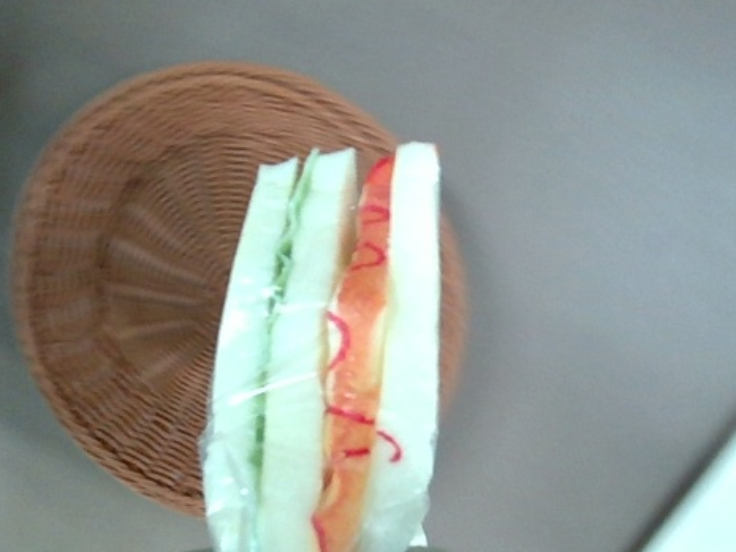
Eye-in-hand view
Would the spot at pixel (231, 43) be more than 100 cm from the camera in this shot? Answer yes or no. No
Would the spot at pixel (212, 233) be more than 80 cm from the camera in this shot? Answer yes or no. No
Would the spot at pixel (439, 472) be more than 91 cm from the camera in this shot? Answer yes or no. No
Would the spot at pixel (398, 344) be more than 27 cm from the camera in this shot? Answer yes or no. No
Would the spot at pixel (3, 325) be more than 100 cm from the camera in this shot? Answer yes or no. No
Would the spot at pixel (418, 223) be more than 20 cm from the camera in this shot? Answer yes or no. No
